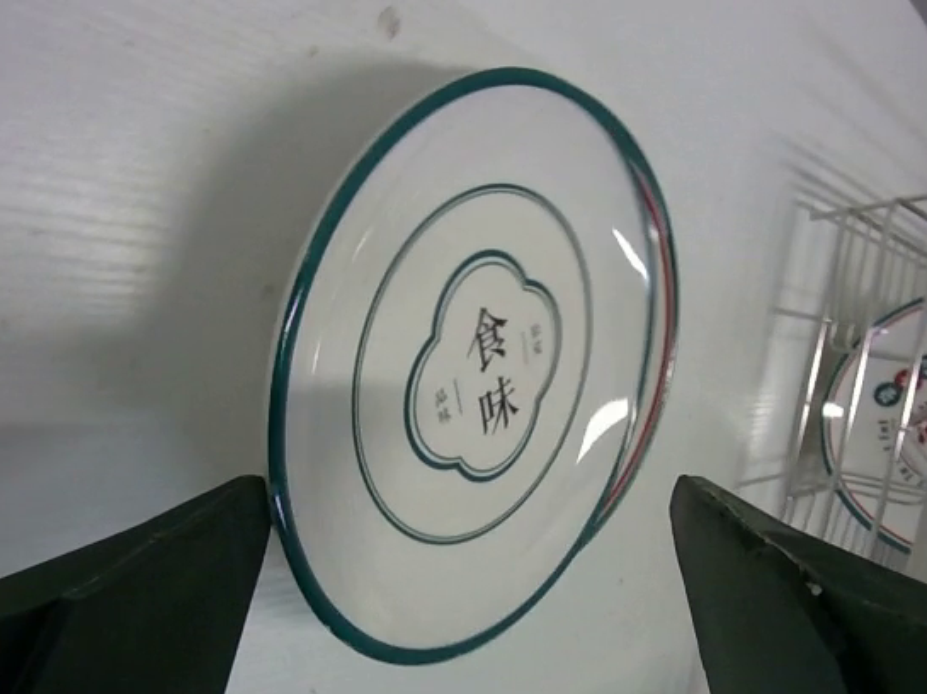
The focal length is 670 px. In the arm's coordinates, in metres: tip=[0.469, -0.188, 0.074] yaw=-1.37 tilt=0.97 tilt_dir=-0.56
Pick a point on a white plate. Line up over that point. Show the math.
White plate: pixel (463, 356)
Where the gripper would land: (340, 445)
Offset right in the image ≈ 0.045 m
Offset up in the image ≈ 0.019 m
Image right, in the arm's axes = (cos(yaw), sin(yaw)) = (cos(-1.37), sin(-1.37)) = (0.199, -0.980)
Image up, in the arm's axes = (-sin(yaw), cos(yaw)) = (0.980, 0.199)
Move = offset right × image right + offset up × image up = 0.045 × (0.199, -0.980) + 0.019 × (0.980, 0.199) = (0.028, -0.040) m
Target = tip + move = (0.469, -0.188) + (0.028, -0.040) = (0.497, -0.228) m
Distance to move = √(0.028² + (-0.040)²) = 0.049 m
Lined up before the move (within 0.02 m)? 0.049 ≥ 0.02, so no
